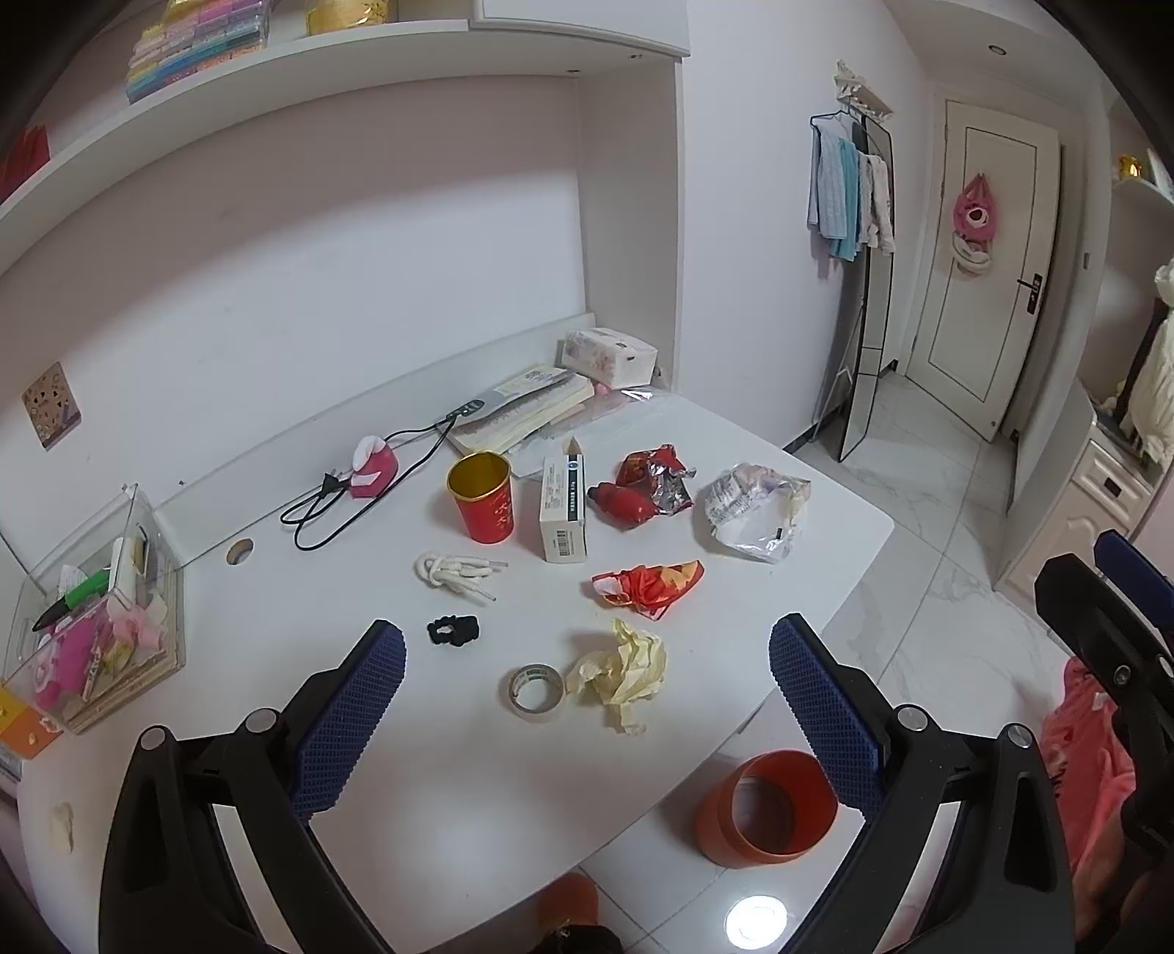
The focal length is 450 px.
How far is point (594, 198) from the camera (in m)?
0.58
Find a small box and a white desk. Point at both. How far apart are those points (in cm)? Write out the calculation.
Small box: at (563, 507), depth: about 42.6 cm
White desk: at (456, 808), depth: about 27.2 cm
Difference across the image: about 23.8 cm
Depth difference = 42.6 - 27.2 = 15.4 cm
Straight-line distance = sqrt(difference across the image^2 + depth difference^2) = sqrt(23.8^2 + 15.4^2) = 28.3 cm
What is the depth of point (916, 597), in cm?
116.1
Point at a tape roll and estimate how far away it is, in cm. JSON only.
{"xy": [536, 692], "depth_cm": 35.0}
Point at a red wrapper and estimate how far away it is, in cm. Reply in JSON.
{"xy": [650, 584], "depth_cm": 39.7}
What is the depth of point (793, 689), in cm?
9.2
